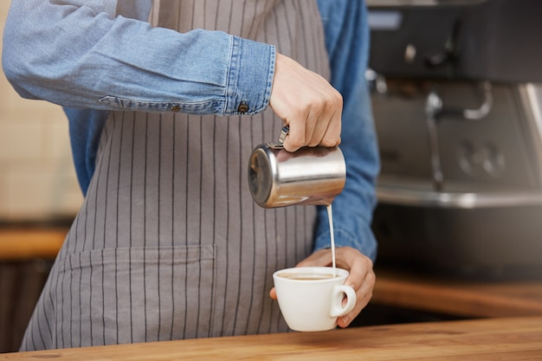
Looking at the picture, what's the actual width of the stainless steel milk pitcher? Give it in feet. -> approximately 0.3 feet
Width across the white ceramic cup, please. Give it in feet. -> approximately 0.3 feet
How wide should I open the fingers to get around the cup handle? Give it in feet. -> approximately 0.1 feet
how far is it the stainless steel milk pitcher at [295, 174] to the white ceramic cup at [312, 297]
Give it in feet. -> approximately 0.5 feet
